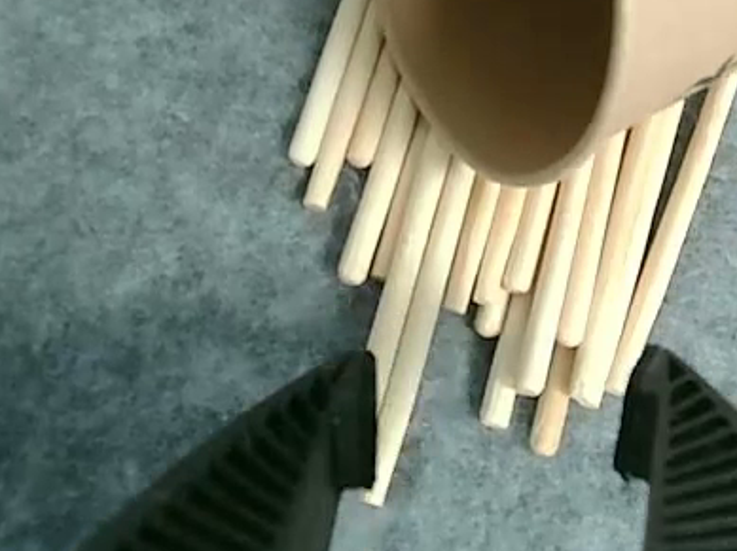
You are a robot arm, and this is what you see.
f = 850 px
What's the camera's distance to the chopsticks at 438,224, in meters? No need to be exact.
I'd say 0.17 metres.

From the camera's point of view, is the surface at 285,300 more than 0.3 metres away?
no

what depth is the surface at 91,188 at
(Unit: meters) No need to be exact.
About 0.16 metres from the camera.

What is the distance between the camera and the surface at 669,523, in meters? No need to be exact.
Its depth is about 0.09 metres.

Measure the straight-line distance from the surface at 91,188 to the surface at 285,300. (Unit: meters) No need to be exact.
Around 0.04 metres, point to point.

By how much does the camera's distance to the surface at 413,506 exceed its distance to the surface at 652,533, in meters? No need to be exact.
The surface at 413,506 is 0.07 metres farther back.

